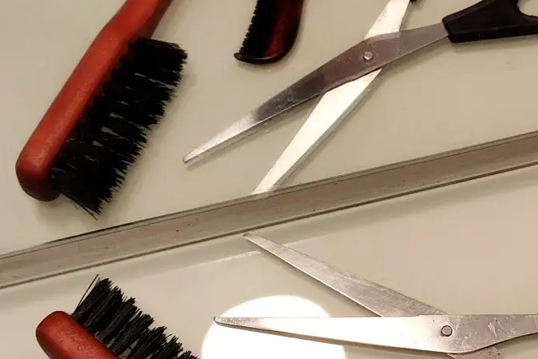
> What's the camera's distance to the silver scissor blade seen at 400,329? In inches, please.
13.1 in
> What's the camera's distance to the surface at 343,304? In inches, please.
13.5 in
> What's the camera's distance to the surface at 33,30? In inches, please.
14.7 in
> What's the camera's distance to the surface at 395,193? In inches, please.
14.3 in
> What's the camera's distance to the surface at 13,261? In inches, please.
13.9 in
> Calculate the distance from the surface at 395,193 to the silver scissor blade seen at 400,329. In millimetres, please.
51 mm
